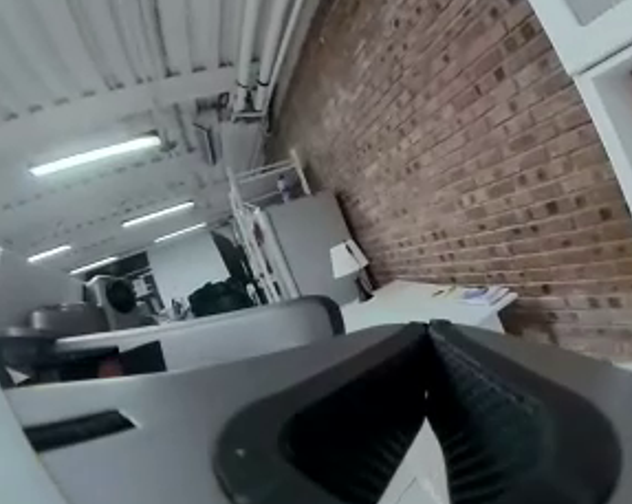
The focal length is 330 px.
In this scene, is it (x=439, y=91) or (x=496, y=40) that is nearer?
(x=496, y=40)

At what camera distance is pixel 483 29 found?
2.614 feet

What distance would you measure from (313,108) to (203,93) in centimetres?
121.5

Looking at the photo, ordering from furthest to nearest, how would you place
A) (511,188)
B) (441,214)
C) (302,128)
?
(302,128)
(441,214)
(511,188)

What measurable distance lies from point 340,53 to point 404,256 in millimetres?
1263

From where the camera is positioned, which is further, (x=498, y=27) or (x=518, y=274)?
(x=518, y=274)

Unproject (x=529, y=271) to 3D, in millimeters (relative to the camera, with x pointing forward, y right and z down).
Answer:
(1068, 760, 109)

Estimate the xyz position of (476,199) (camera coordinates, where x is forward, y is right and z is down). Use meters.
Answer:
(1.172, 0.610, -0.188)

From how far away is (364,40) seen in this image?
1.454 m

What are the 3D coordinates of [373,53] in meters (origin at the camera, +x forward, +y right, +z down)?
(1.429, 0.231, -0.956)

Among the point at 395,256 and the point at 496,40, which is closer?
the point at 496,40

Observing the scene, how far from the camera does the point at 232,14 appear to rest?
2203 millimetres

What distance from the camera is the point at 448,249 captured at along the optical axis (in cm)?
150.6

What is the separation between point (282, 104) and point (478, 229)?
2533mm

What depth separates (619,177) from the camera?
1.277 feet

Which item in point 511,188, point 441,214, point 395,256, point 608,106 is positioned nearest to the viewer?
point 608,106

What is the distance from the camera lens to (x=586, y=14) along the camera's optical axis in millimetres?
305

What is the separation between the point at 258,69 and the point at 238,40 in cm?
40.4

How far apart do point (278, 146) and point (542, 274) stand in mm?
3353

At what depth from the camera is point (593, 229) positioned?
2.458ft

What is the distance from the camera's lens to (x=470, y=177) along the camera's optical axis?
115.8cm

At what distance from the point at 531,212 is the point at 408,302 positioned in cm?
76.6

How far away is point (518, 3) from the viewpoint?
640 millimetres
